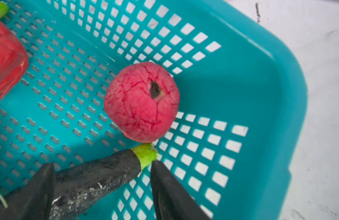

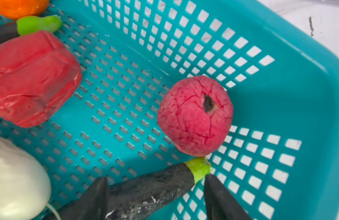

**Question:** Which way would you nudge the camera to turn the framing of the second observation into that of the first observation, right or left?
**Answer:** right

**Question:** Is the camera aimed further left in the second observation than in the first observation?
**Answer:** yes

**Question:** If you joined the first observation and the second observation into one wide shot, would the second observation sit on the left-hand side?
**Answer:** yes

